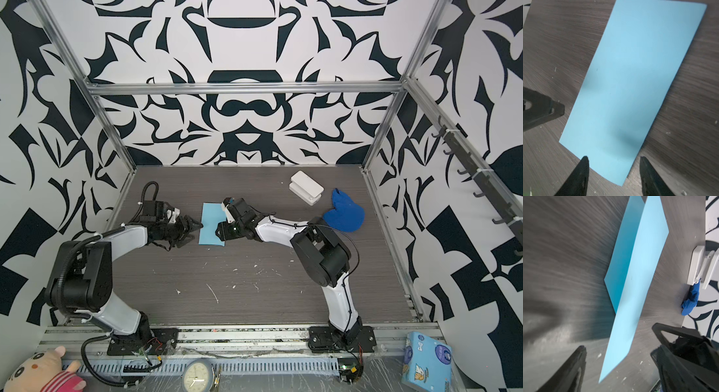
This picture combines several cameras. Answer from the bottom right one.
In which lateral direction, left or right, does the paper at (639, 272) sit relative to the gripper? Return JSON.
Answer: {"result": "right"}
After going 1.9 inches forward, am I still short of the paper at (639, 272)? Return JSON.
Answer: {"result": true}
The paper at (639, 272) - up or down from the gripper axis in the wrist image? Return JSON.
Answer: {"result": "up"}
